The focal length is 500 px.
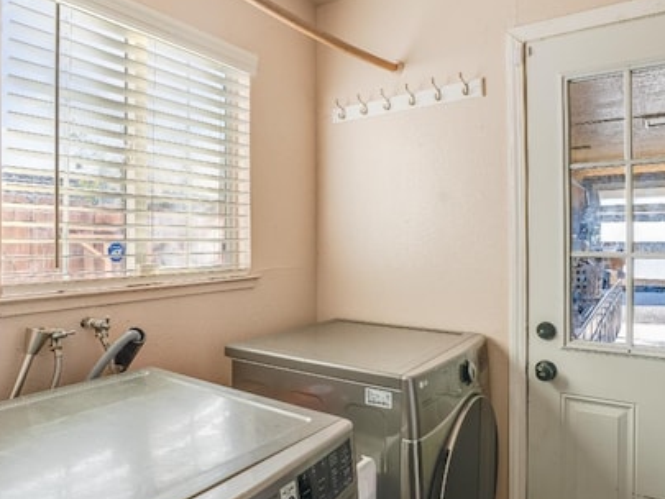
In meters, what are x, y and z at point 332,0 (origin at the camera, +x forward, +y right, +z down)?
(2.39, 0.00, -1.20)

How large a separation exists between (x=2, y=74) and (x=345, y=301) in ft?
5.18

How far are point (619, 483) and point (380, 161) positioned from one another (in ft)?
4.93

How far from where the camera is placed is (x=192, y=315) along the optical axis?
182cm

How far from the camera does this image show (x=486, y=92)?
1.96 m

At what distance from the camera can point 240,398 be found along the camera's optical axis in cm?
127

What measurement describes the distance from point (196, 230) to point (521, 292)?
49.1 inches

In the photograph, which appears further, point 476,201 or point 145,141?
point 476,201

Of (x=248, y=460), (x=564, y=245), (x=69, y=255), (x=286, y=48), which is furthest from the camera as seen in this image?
(x=286, y=48)

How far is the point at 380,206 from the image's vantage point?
2.26m

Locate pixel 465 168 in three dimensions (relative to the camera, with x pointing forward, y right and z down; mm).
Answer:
(2030, 539, -331)

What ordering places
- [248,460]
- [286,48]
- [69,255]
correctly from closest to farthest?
[248,460] < [69,255] < [286,48]

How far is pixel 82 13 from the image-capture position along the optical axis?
1.49 m

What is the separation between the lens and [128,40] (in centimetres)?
162

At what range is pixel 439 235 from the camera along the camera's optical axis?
2.10 meters

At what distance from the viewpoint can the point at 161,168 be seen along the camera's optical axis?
5.69ft

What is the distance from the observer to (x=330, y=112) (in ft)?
7.79

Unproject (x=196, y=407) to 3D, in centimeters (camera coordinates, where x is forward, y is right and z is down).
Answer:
(121, -33, 38)

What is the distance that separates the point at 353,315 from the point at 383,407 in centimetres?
91

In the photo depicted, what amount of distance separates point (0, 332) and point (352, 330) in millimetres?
1251

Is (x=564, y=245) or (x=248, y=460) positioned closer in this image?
(x=248, y=460)

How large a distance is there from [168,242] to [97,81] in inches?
22.3
